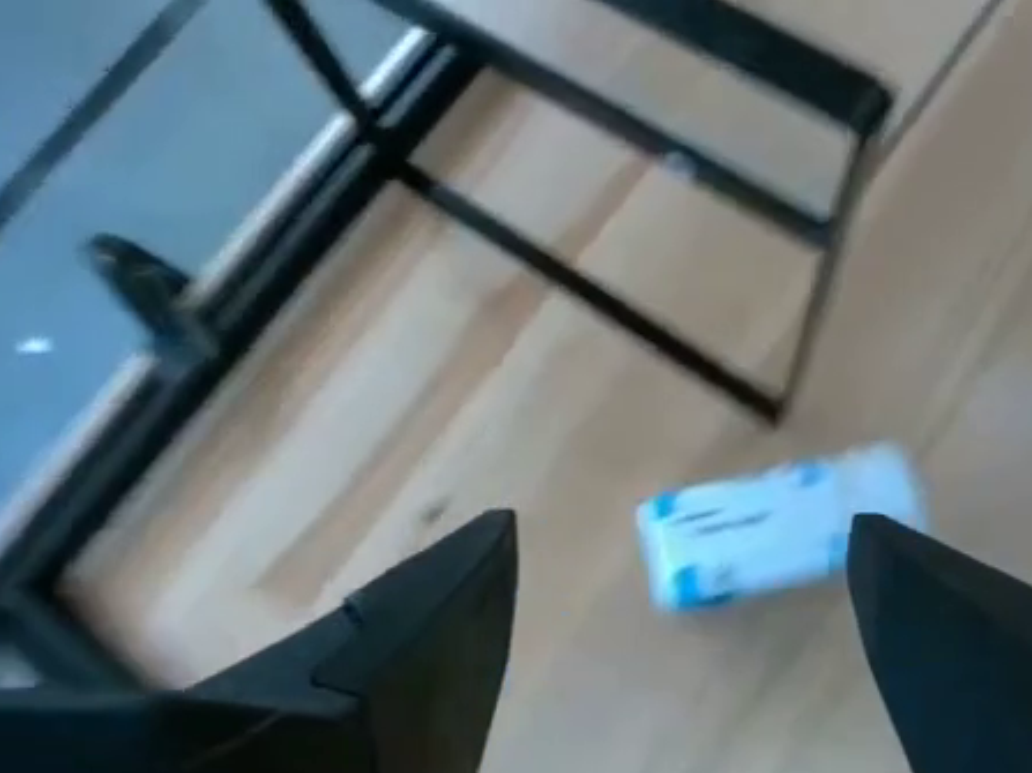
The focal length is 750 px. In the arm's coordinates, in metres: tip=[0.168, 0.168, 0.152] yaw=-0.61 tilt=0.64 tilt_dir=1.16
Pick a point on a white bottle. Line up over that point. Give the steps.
White bottle: pixel (742, 536)
Spot straight below the gripper: (725, 591)
Gap right in the picture ≈ 0.006 m
Gap up in the picture ≈ 0.016 m
Picture right, in the arm's axes = (cos(yaw), sin(yaw)) = (cos(-0.61), sin(-0.61)) = (0.820, -0.573)
Picture up, in the arm's axes = (-sin(yaw), cos(yaw)) = (0.573, 0.820)
Move = gap right * picture right + gap up * picture up = 0.006 * (0.820, -0.573) + 0.016 * (0.573, 0.820) = (0.014, 0.010) m
Target = tip + move = (0.168, 0.168) + (0.014, 0.010) = (0.182, 0.178) m
Distance to move = sqrt(0.014^2 + 0.010^2) = 0.017 m
Already lined up (within 0.02 m)? 0.017 < 0.02, so yes
